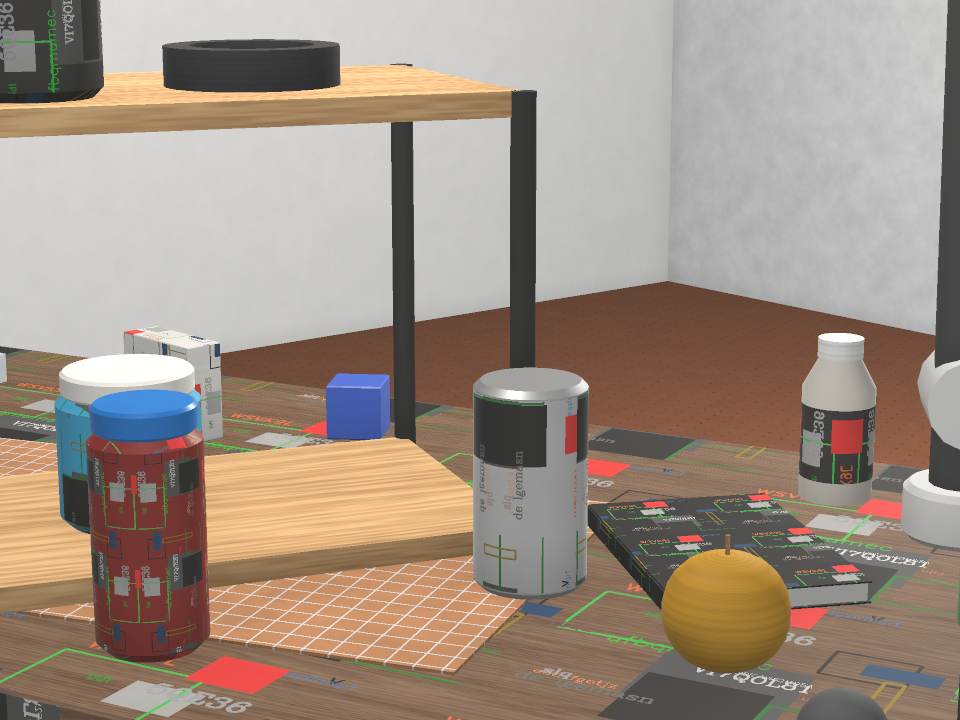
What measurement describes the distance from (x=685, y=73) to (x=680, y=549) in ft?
13.68

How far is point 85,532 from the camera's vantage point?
1.16 meters

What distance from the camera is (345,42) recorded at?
14.890 feet

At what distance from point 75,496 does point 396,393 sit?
288mm

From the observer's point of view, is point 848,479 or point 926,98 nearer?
point 848,479

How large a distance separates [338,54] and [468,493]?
0.29 m

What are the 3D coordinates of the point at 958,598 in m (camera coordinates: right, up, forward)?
(0.264, -0.132, 1.060)

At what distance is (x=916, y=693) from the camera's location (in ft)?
3.16

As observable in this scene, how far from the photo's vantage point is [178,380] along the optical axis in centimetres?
115.0

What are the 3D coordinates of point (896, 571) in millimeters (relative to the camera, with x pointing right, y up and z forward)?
(248, -126, 1144)

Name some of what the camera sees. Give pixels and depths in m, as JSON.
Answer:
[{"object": "cube", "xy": [358, 406], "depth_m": 1.426}, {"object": "can", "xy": [530, 482], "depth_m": 1.072}]

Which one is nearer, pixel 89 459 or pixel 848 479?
pixel 89 459

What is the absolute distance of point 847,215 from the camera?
15.800ft

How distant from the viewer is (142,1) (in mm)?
4186

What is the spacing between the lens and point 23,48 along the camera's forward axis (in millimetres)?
1032

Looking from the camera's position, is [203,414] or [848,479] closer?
[848,479]

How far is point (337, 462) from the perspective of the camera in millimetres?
1313

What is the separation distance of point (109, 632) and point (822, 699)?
37.3 cm
